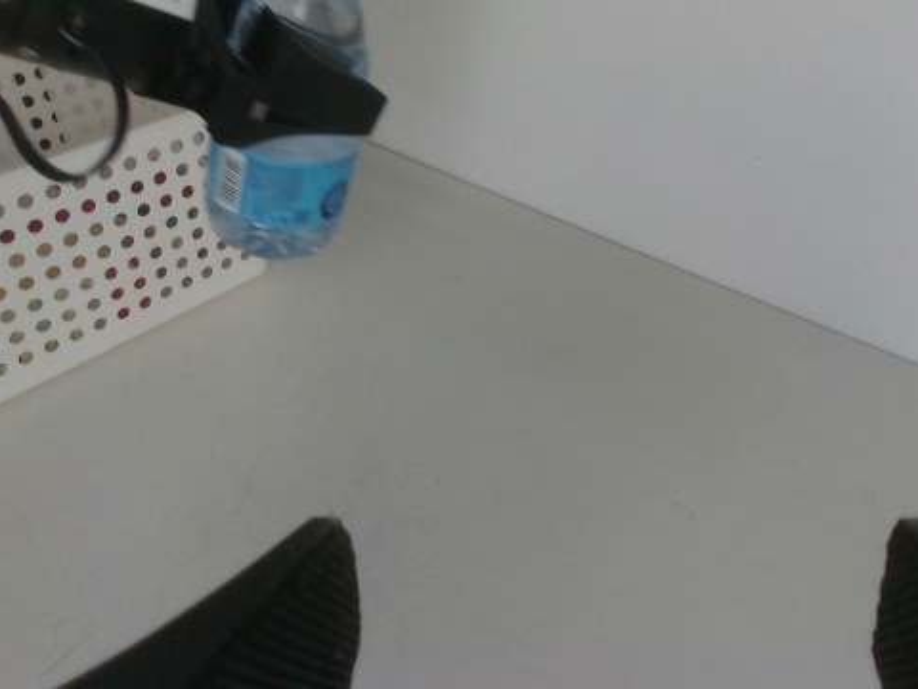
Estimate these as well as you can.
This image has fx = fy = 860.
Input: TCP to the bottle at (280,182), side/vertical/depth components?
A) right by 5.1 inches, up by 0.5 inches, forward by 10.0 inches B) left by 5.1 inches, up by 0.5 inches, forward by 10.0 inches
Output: B
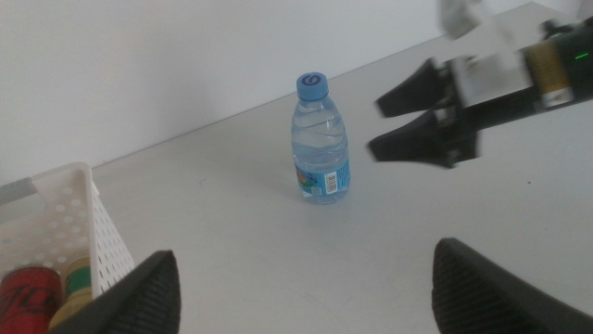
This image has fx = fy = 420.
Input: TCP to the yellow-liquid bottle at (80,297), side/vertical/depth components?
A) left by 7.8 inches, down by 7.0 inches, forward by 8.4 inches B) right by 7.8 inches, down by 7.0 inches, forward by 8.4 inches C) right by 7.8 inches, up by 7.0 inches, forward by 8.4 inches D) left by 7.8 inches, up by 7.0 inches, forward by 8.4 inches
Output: A
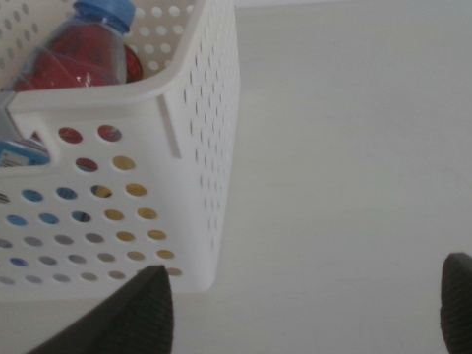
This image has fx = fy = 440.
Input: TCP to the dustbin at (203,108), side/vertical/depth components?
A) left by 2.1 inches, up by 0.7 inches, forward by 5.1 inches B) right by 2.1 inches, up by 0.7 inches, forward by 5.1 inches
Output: A
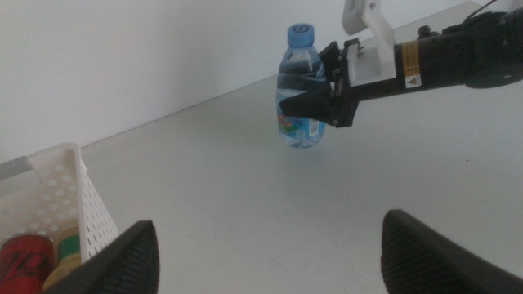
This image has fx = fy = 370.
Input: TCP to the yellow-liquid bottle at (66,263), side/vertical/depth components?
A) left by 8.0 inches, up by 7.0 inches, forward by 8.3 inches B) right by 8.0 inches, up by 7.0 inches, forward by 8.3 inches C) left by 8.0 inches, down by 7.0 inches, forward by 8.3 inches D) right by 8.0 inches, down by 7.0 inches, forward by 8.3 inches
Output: C
